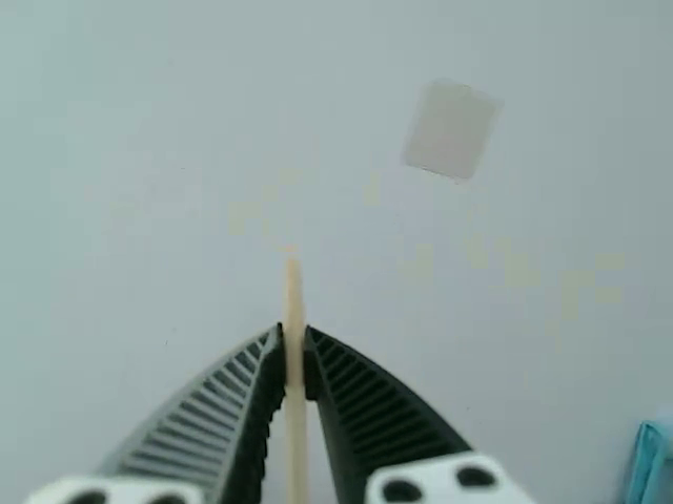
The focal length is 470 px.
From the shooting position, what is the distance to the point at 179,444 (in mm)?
83

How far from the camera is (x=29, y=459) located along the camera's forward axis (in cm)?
33.6

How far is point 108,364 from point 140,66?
196 mm

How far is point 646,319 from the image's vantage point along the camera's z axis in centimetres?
45.2

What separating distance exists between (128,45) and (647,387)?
1.813 ft

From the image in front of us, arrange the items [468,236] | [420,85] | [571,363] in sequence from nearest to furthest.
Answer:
[420,85], [468,236], [571,363]

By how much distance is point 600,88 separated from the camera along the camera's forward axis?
0.352 m

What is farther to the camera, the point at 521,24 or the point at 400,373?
the point at 400,373

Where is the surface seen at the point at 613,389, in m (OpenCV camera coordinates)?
(0.278, 0.136, 0.476)

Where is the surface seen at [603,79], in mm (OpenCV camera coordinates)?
(197, -128, 350)

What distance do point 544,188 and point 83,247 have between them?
1.082 ft

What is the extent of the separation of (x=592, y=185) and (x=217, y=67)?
29.8 centimetres

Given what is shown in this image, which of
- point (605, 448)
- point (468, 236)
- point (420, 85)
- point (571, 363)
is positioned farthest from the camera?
point (605, 448)

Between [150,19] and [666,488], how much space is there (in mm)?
653

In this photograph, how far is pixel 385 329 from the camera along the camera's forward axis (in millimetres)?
378

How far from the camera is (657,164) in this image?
0.390 m

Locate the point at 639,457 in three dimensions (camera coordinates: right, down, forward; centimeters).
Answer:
(31.8, 21.3, 49.5)

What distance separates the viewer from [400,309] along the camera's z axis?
0.375 meters

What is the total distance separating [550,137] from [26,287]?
0.372 m

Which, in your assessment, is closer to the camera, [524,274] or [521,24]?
[521,24]

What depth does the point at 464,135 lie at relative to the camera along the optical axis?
13.29 inches

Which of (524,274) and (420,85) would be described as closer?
(420,85)

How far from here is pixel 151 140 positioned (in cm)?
28.4
